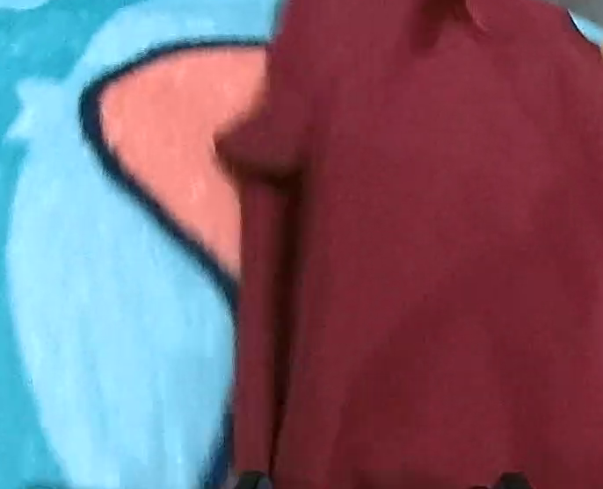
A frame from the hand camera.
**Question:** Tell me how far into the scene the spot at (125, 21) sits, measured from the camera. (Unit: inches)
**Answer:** Depth: 9.5in.

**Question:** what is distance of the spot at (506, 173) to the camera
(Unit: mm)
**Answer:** About 173mm.

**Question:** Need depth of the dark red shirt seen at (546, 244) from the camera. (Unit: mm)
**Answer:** The depth is 161mm.

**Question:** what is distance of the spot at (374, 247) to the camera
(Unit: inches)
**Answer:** 6.0in from the camera.

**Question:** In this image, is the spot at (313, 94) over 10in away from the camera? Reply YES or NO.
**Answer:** NO

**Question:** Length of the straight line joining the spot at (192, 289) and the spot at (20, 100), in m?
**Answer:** It comes to 0.124m.

